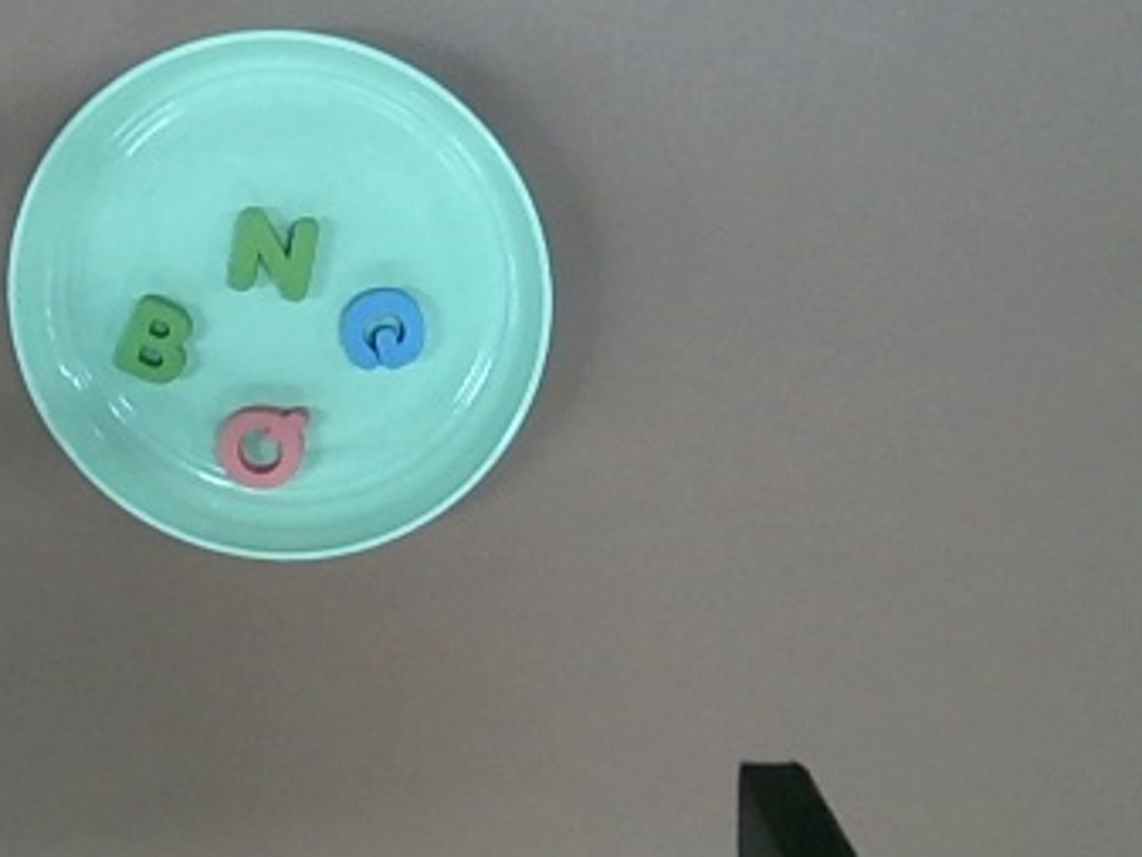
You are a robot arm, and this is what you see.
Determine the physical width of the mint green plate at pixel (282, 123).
0.198 m
